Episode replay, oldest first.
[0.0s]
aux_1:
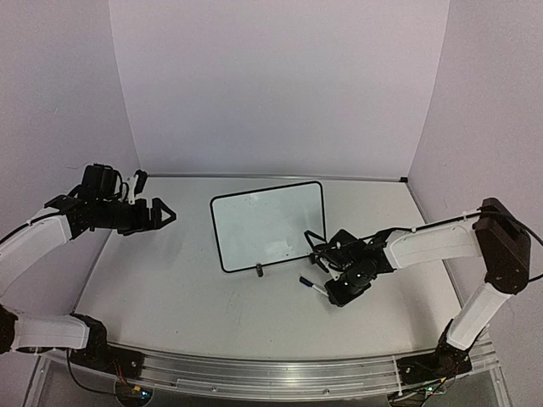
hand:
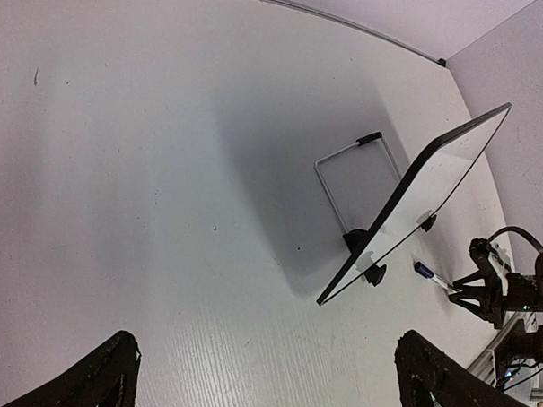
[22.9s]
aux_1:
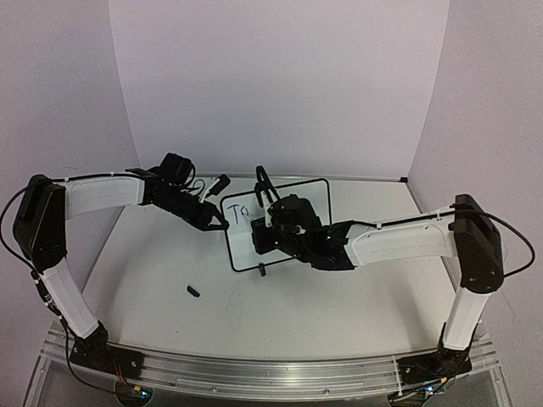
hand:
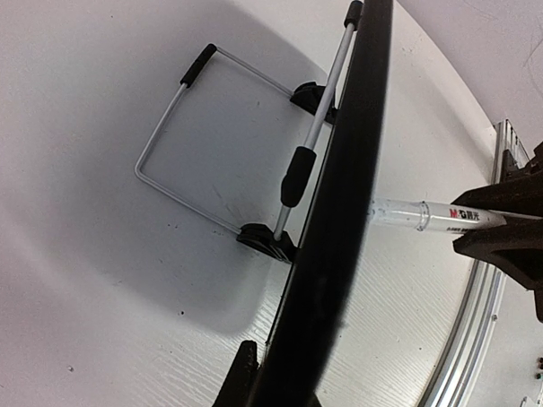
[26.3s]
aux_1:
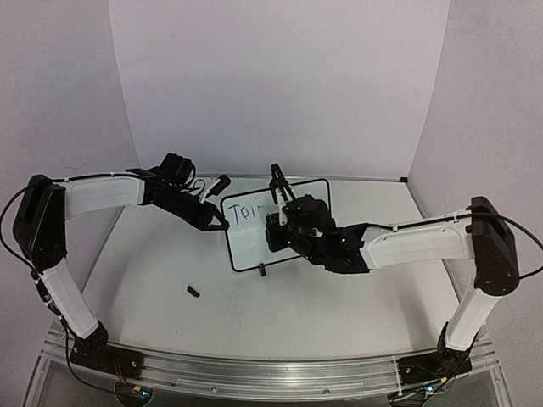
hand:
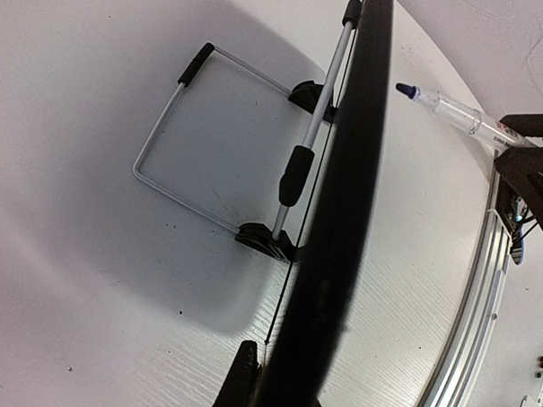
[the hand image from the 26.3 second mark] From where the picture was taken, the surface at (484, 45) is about 480 mm away.
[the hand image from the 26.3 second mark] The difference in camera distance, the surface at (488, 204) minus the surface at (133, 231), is 251 mm.
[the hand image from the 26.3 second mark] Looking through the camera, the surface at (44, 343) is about 163 mm away.
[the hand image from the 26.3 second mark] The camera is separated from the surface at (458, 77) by 543 mm.
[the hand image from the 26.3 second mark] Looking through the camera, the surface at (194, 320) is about 217 mm away.
